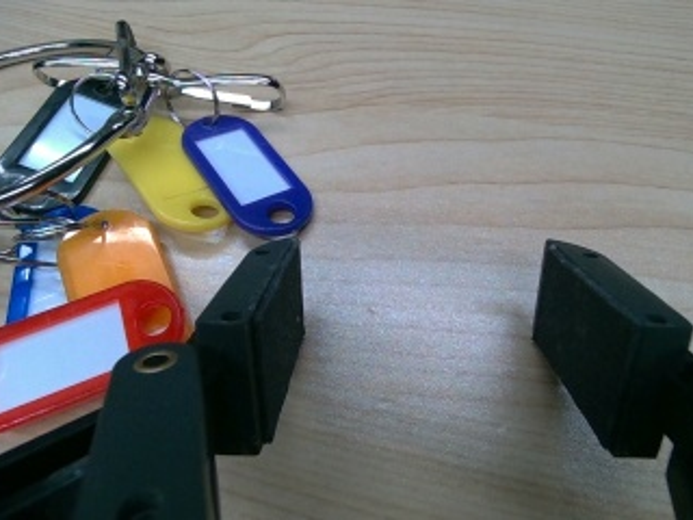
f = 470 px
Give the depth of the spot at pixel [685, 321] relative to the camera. 6.2 cm
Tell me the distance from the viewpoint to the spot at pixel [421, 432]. 9.8 cm
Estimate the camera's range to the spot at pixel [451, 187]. 12.7 cm
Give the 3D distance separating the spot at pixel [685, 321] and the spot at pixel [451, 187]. 7.4 cm
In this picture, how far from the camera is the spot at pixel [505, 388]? 10.1 cm
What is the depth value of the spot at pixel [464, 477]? 9.4 cm
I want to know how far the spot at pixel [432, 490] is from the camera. 9.3 cm
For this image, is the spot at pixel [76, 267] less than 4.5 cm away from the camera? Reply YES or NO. NO
